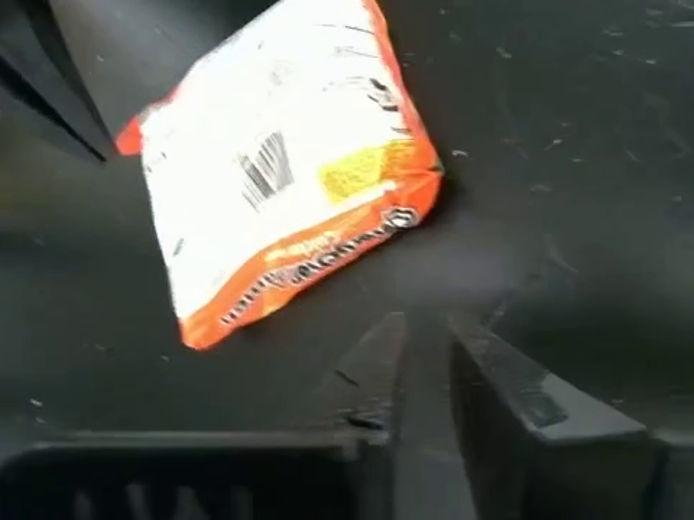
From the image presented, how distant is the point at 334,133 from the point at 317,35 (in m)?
0.04

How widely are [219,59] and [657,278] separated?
18.1cm

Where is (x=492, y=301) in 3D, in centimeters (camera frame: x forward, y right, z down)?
(16.5, 5.2, 1.5)

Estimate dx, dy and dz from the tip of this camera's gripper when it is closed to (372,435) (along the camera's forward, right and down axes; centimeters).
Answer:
(-5.1, -1.7, 0.3)

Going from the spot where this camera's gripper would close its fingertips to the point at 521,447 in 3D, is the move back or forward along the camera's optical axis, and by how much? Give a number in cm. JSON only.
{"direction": "back", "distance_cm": 4.7}

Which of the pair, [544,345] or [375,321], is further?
[375,321]

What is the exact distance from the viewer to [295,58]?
0.17 meters

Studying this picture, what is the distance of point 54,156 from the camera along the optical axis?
288 millimetres

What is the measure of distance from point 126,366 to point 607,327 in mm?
222

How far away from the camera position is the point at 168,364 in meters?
0.23

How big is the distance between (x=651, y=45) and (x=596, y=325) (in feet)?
0.31

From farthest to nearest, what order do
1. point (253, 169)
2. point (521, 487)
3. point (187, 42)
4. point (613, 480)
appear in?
point (187, 42)
point (253, 169)
point (521, 487)
point (613, 480)

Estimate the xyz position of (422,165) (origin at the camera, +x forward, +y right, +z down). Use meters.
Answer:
(0.155, 0.025, -0.031)

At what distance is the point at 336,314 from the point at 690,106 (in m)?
0.14

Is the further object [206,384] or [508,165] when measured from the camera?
[206,384]

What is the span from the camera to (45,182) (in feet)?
0.95

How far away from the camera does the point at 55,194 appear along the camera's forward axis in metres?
0.28

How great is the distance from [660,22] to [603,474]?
16.4 cm

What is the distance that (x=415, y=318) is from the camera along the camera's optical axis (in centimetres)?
17.8

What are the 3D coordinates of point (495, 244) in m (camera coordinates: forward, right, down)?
(0.166, 0.054, -0.005)

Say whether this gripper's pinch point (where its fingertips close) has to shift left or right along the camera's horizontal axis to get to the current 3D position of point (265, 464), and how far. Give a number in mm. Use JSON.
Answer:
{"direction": "left", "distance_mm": 26}

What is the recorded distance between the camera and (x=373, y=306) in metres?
0.19

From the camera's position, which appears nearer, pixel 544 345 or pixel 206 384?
pixel 544 345

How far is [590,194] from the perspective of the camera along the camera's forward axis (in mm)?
152

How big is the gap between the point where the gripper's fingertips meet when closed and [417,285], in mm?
72

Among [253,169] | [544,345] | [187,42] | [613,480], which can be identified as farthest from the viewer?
[187,42]

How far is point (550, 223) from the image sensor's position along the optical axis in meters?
0.16
